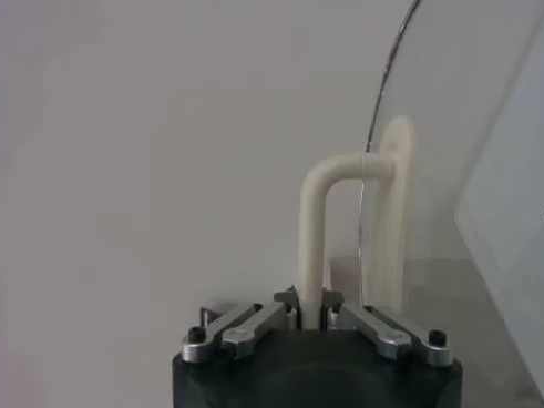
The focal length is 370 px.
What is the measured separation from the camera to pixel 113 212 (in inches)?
31.71

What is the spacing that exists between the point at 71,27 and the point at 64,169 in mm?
286

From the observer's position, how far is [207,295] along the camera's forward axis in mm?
903

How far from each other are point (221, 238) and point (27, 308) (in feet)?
2.119

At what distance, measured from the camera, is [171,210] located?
0.772 meters

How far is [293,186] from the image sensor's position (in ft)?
2.251

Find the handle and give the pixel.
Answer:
(319, 223)

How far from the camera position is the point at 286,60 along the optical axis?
21.97 inches

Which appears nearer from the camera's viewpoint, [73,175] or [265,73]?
[265,73]

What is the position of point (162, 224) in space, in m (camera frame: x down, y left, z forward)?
(0.044, 0.235, 0.798)

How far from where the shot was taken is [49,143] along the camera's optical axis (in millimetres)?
730

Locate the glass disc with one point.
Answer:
[513, 166]

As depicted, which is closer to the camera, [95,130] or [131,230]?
[95,130]

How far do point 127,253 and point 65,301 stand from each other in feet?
0.921

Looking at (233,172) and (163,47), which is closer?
(163,47)

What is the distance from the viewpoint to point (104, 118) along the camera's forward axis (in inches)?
26.53

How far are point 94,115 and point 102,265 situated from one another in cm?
39.3

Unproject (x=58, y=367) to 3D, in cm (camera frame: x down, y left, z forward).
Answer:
(49.8, 65.1, 113.9)

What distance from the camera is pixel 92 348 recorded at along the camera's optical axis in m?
1.082
